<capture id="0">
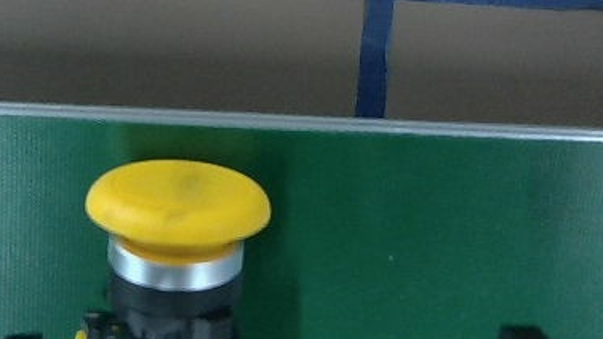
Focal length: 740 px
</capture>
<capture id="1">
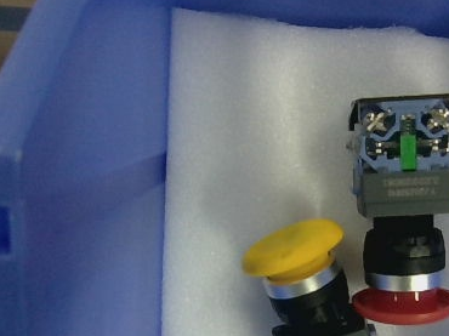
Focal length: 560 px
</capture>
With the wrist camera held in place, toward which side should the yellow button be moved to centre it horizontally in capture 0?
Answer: right
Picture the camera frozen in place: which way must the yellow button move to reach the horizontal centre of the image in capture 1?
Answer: left
